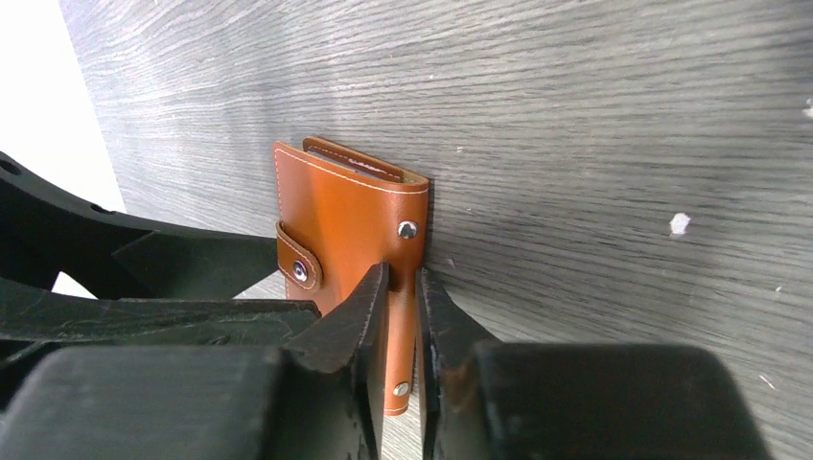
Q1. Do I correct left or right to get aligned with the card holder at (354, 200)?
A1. Left

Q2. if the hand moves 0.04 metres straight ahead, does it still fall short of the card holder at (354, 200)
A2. No

